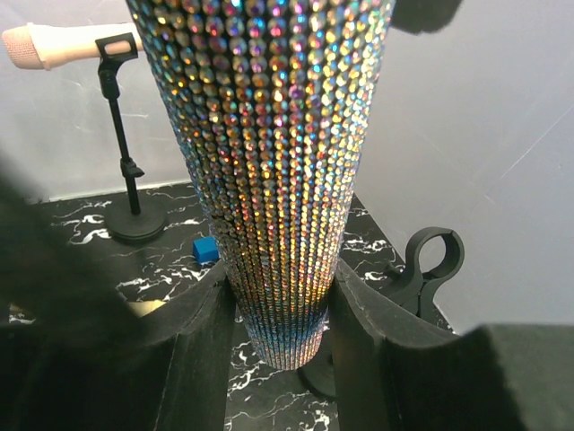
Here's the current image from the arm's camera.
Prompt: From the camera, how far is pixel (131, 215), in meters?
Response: around 0.661 meters

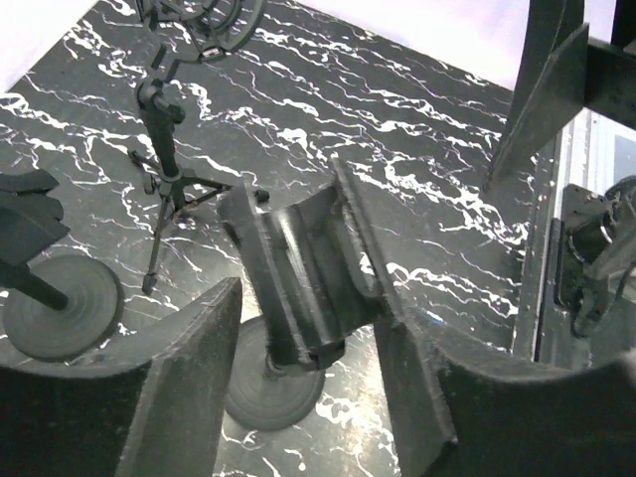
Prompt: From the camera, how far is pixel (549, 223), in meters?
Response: around 0.550 meters

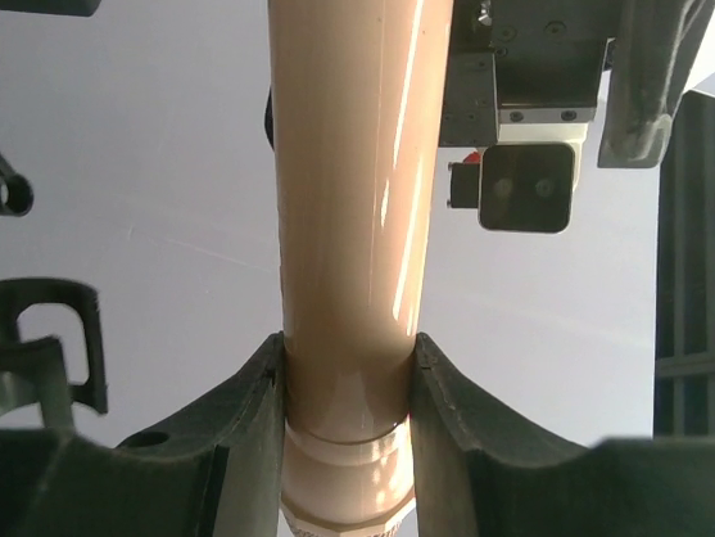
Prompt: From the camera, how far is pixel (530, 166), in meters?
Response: around 0.233 meters

